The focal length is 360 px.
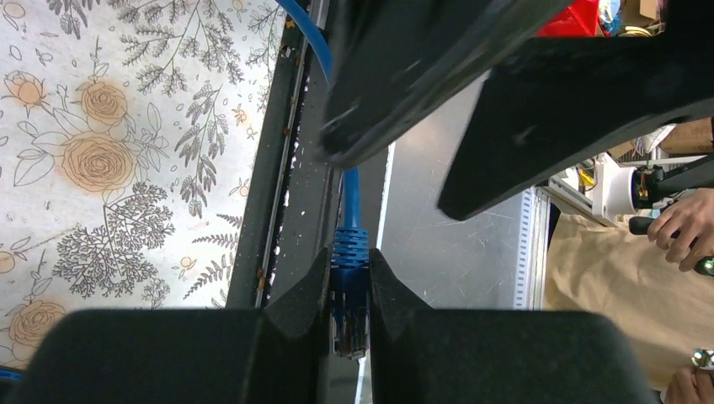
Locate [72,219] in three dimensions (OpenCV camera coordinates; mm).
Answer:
(-186, 9, 233)

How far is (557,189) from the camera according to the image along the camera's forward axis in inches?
27.17

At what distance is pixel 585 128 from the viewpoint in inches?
4.66

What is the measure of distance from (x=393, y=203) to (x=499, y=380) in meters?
0.396

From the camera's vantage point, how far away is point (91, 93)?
0.240 meters

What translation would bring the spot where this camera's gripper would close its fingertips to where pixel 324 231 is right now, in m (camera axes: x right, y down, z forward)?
(-0.032, 0.006, 0.213)

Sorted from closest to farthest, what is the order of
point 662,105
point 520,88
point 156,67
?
point 662,105 < point 520,88 < point 156,67

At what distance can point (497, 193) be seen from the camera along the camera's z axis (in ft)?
0.427

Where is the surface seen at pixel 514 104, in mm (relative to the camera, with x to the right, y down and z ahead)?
(58, -38, 134)

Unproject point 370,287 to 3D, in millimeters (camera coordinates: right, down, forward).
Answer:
(4, 26, 114)

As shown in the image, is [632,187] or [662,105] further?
[632,187]

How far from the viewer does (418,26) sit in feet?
0.238

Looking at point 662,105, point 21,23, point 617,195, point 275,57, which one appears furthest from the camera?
point 617,195

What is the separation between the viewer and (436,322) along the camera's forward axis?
0.123 feet

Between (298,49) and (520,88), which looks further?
(298,49)

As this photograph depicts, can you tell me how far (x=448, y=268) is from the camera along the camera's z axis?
49.5 centimetres

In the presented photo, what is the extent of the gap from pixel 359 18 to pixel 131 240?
0.800 feet

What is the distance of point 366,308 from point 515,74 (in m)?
0.103

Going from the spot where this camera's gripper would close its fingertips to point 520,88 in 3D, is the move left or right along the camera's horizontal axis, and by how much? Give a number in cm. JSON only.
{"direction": "right", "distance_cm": 6.3}

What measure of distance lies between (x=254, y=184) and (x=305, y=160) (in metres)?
0.057

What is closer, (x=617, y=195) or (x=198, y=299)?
(x=198, y=299)

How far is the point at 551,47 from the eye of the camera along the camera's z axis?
132 mm

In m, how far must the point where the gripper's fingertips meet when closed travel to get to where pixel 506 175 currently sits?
0.066

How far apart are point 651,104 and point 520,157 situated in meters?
0.040

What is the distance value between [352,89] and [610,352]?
0.067 meters

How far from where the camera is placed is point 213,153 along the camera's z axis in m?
0.293

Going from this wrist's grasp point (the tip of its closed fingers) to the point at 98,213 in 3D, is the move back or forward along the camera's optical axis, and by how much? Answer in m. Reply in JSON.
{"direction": "forward", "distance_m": 0.092}
